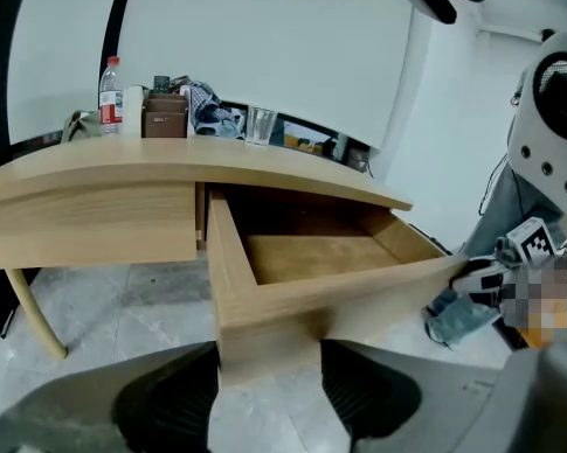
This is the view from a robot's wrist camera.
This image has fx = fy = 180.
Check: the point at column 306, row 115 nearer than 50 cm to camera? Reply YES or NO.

NO

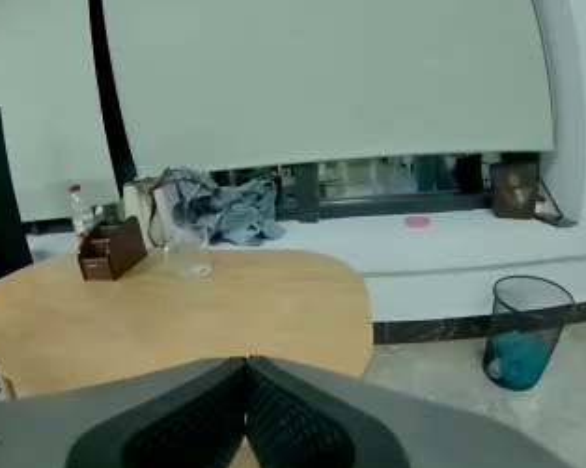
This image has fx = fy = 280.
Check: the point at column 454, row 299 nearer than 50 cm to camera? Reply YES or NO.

NO

